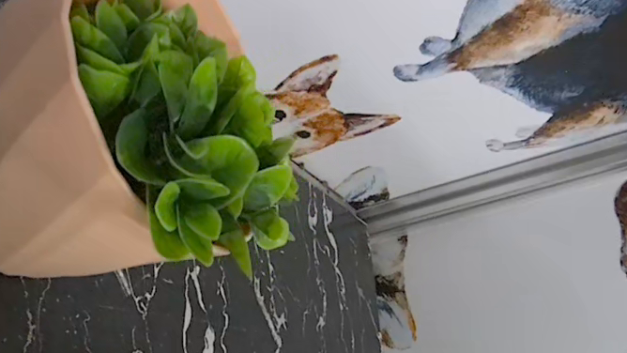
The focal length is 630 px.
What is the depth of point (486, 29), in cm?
51.0
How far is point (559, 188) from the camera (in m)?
0.720
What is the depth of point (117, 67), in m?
0.216
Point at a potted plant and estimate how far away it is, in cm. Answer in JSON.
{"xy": [68, 125], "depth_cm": 21.9}
